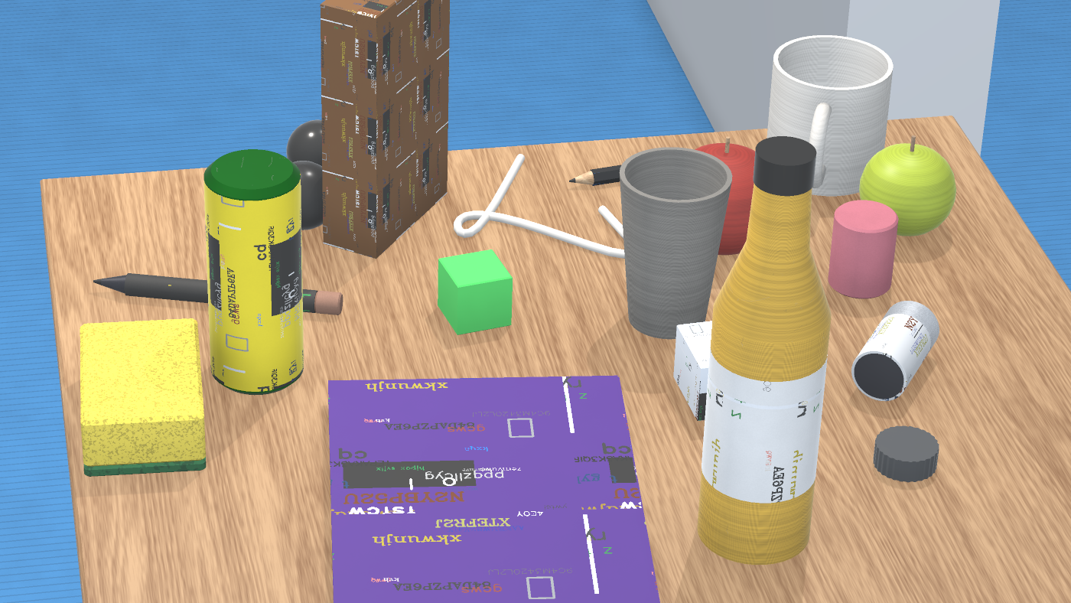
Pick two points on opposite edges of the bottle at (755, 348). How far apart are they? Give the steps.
Actual span ≈ 5.9 cm
Edges: (711, 345), (827, 355)
Span in the image = √((827 - 711)² + (355 - 345)²) = 116 px
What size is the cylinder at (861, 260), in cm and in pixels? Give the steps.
Actual span ≈ 5.9 cm
Edges: (858, 297), (867, 201)
Span in the image = √((867 - 858)² + (297 - 201)²) = 96 px
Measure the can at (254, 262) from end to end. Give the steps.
Actual span ≈ 14.0 cm
Edges: (251, 149), (258, 394)
Span in the image = √((258 - 251)² + (394 - 149)²) = 245 px
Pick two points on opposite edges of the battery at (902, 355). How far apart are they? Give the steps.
Actual span ≈ 3.2 cm
Edges: (872, 335), (919, 366)
Span in the image = √((919 - 872)² + (366 - 335)²) = 56 px
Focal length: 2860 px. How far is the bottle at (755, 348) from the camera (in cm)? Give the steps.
Distance from the camera = focal length · actual span / span in the image = 2860 · 5.9 / 116 = 145.5 cm
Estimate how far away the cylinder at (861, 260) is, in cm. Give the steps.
Distance from the camera = focal length · actual span / span in the image = 2860 · 5.9 / 96 = 175.8 cm
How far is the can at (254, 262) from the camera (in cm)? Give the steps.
Distance from the camera = focal length · actual span / span in the image = 2860 · 14.0 / 245 = 163.4 cm
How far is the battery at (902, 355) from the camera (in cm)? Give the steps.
Distance from the camera = focal length · actual span / span in the image = 2860 · 3.2 / 56 = 163.4 cm
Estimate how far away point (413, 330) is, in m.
1.684
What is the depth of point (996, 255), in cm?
177.7
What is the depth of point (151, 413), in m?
1.539
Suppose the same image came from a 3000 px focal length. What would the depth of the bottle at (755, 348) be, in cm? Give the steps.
Distance from the camera = focal length · actual span / span in the image = 3000 · 5.9 / 116 = 152.6 cm
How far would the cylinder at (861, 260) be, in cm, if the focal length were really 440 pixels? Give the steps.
Distance from the camera = focal length · actual span / span in the image = 440 · 5.9 / 96 = 27.0 cm
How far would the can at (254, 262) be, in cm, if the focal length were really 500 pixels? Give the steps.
Distance from the camera = focal length · actual span / span in the image = 500 · 14.0 / 245 = 28.6 cm
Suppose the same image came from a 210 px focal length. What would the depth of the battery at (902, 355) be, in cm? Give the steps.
Distance from the camera = focal length · actual span / span in the image = 210 · 3.2 / 56 = 12.0 cm
